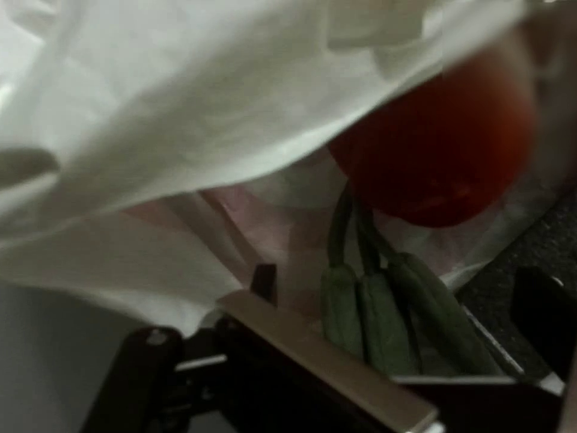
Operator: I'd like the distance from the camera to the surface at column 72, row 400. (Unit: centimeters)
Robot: 30.4
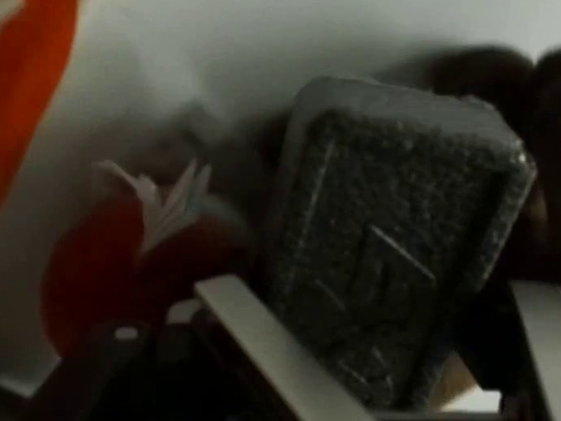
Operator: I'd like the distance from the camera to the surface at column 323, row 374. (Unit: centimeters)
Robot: 9.6
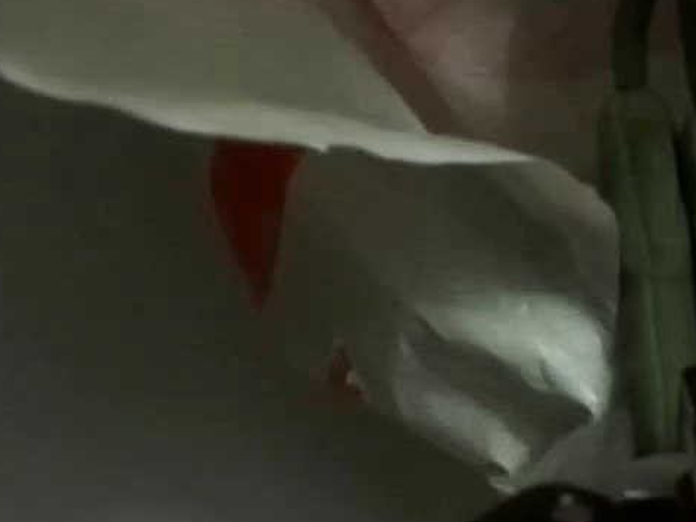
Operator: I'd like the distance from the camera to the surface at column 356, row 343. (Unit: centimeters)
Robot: 22.5
